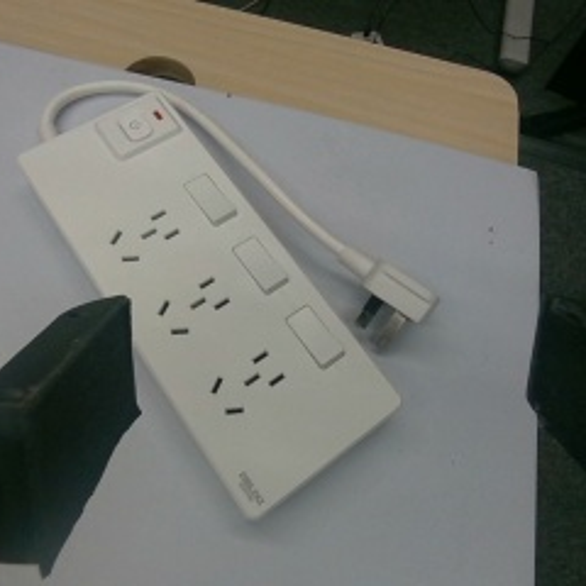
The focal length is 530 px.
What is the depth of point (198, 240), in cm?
25.9
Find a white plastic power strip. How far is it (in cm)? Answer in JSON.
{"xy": [282, 394], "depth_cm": 23.5}
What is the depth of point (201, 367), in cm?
23.6
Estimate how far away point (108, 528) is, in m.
0.230
